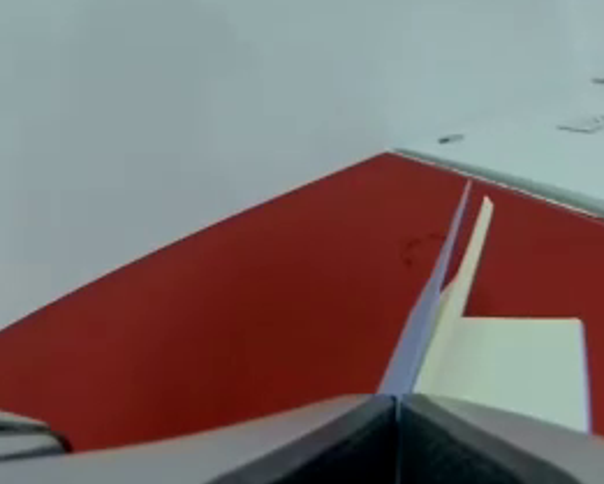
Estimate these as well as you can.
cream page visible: yes
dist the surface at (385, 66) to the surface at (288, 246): 49.9 centimeters
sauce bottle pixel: no sauce bottle in view
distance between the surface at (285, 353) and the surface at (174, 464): 28.9 centimeters
